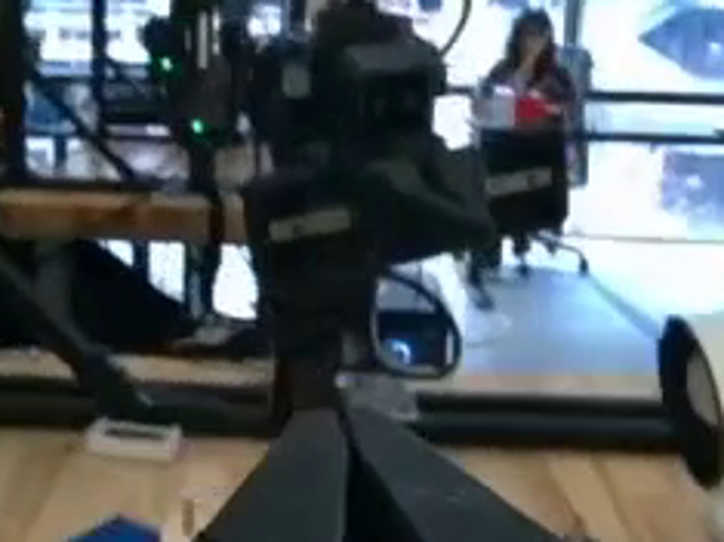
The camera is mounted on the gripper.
Order pixel (398,195) and pixel (682,324) by distance to the camera: which is closest? Reply in plain English. Of pixel (398,195) and pixel (682,324), the shallower in depth is pixel (398,195).
Between pixel (448,521) and pixel (78,161), which is nearer the lens? Reply in plain English. Of pixel (78,161) and pixel (448,521), nearest the camera position is pixel (448,521).
Farther one, pixel (124,515) or pixel (414,257)? Reply in plain English. Of pixel (124,515) and pixel (414,257), the more distant from the viewpoint is pixel (124,515).
How far from the camera would you say pixel (694,432) is (centimetres)? Reply in plain English. Pixel (694,432) appears at a camera distance of 63.7cm.
